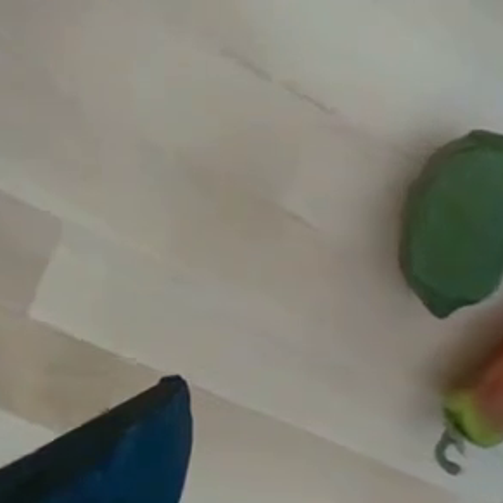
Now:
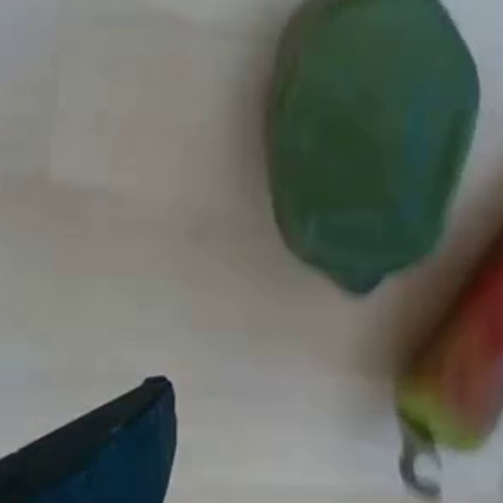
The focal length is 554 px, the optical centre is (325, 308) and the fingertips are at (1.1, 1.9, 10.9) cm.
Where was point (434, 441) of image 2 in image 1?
[464, 433]
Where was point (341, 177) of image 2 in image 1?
[446, 239]
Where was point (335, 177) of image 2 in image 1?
[443, 238]
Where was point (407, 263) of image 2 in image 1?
[473, 302]
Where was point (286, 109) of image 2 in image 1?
[425, 195]
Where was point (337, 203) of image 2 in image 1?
[440, 253]
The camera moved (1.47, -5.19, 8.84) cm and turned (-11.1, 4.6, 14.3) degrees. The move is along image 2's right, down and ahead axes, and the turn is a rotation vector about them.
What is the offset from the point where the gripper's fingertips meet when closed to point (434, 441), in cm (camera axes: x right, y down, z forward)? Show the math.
Same point in image 1: (464, 433)
Lens distortion: small
With the camera's turn undone = (464, 433) rotated by (11.1, -4.6, -14.3) degrees = (428, 292)
Parallax in y = 292 − 441 = -149 px
Pixels from centre = 292 − 308 = -16 px
Depth = (focal length × move down − pixels from centre × move ahead) / parallax = (554 × (-5.19) − (-16) × 8.84) / (-149) = (-2875.26 − (-141.44)) / (-149) = -2733.82 / (-149) = 18.3 cm
Right of the camera = (x − centre x) × depth / focal length = (434 − 325) × 18.3 / 554 = 3.6 cm
Down from the camera = (y − centre y) × depth / focal length = (441 − 308) × 18.3 / 554 = 4.4 cm
Offset = (right, down, depth) − fingertips = (3.6, 4.4, 18.3) − (1.1, 1.9, 10.9) = (2.5, 2.5, 7.4) cm
Is that point where the fingertips would close? no
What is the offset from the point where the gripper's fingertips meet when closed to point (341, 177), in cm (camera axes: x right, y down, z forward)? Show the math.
Same point in image 1: (446, 239)
Lens distortion: small
With the camera's turn undone = (446, 239) rotated by (11.1, -4.6, -14.3) degrees = (370, 105)
Parallax in y = 105 − 177 = -72 px
Pixels from centre = 105 − 308 = -203 px
Depth = (focal length × move down − pixels from centre × move ahead) / parallax = (554 × (-5.19) − (-203) × 8.84) / (-72) = (-2875.26 − (-1794.52)) / (-72) = -1080.74 / (-72) = 15.0 cm
Right of the camera = (x − centre x) × depth / focal length = (341 − 325) × 15.0 / 554 = 0.4 cm
Down from the camera = (y − centre y) × depth / focal length = (177 − 308) × 15.0 / 554 = -3.5 cm
Offset = (right, down, depth) − fingertips = (0.4, -3.5, 15.0) − (1.1, 1.9, 10.9) = (-0.7, -5.4, 4.1) cm
Is that point where the fingertips would close? no
